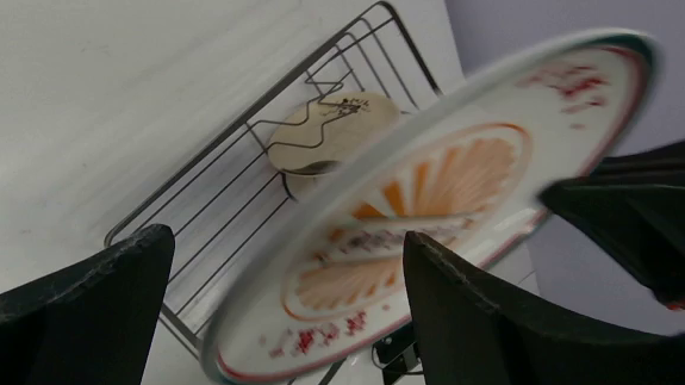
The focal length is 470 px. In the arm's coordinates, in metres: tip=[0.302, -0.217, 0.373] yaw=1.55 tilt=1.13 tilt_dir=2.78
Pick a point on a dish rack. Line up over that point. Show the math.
Dish rack: at (223, 202)
Where the gripper would land: (78, 243)
Offset right in the image ≈ 0.145 m
Offset up in the image ≈ 0.048 m
Image right, in the arm's axes = (cos(yaw), sin(yaw)) = (cos(1.55), sin(1.55)) = (0.021, 1.000)
Image up, in the arm's axes = (-sin(yaw), cos(yaw)) = (-1.000, 0.021)
Move = offset right · image right + offset up · image up = 0.145 · (0.021, 1.000) + 0.048 · (-1.000, 0.021) = (-0.045, 0.146) m
Target = tip + move = (0.302, -0.217) + (-0.045, 0.146) = (0.257, -0.071) m
Length of the move = √((-0.045)² + 0.146²) = 0.153 m
Lined up before moving (within 0.02 m)? 0.153 ≥ 0.02, so no
